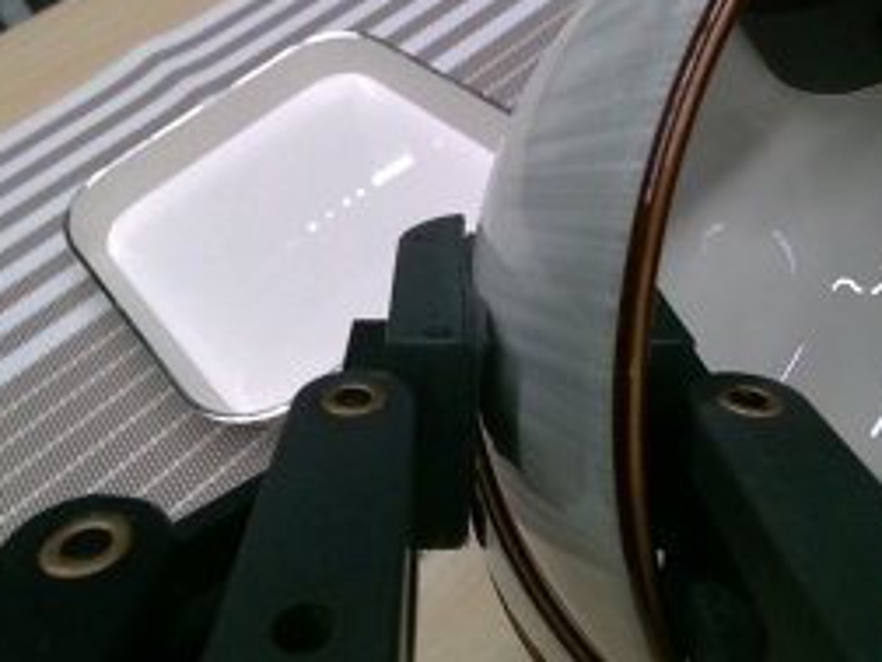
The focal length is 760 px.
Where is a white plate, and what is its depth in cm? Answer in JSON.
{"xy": [236, 225], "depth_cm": 29.8}
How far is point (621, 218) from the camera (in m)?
0.069
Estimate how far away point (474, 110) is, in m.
0.298
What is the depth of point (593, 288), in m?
0.071
